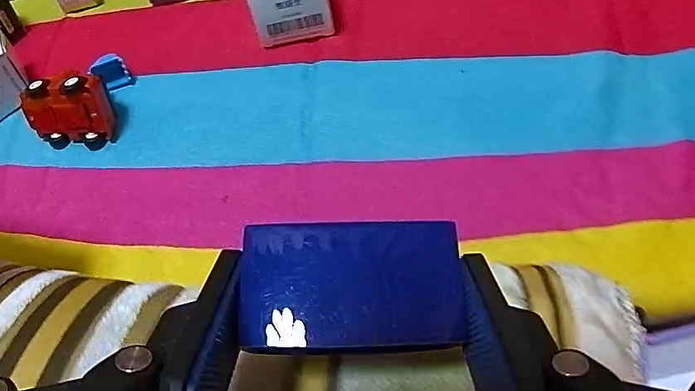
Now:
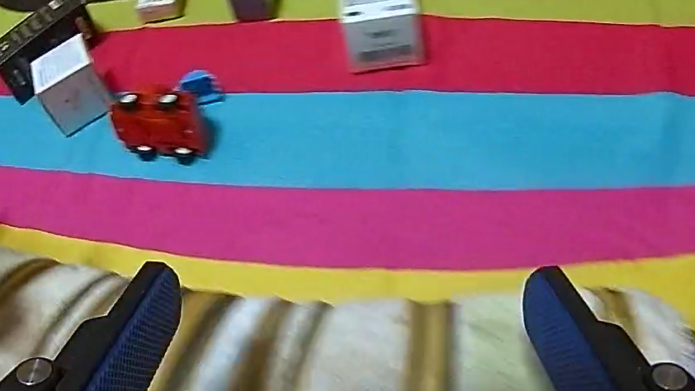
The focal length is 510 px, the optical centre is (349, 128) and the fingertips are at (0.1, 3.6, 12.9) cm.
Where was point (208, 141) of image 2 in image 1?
[116, 124]
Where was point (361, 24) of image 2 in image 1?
out of view
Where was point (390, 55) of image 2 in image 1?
[299, 26]
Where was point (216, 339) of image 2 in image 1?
[95, 329]
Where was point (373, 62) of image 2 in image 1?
[283, 34]
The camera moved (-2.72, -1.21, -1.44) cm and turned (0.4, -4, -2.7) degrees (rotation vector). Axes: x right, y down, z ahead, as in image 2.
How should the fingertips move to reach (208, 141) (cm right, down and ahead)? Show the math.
In image 1: (116, 124)
Lens distortion: too large to triangulate
Estimated depth ≈ 27.4 cm
Right of the camera ≈ -7.8 cm
Down from the camera ≈ 0.7 cm
Offset = (right, down, depth) - fingertips = (-7.8, 0.7, 27.4) - (0.1, 3.6, 12.9) = (-7.9, -2.9, 14.5) cm
Would the fingertips close on that exact spot? no
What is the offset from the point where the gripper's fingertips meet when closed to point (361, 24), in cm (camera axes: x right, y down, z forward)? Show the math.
In image 1: out of view, so can't triangulate
Estimated depth ≈ 26.7 cm
Right of the camera = (x - centre x) * depth / focal length = (361 - 349) * 26.7 / 510 = 0.6 cm
Down from the camera = (y - centre y) * depth / focal length = (24 - 128) * 26.7 / 510 = -5.4 cm
Offset = (right, down, depth) - fingertips = (0.6, -5.4, 26.7) - (0.1, 3.6, 12.9) = (0.5, -9.0, 13.8) cm
Would the fingertips close on that exact spot? no
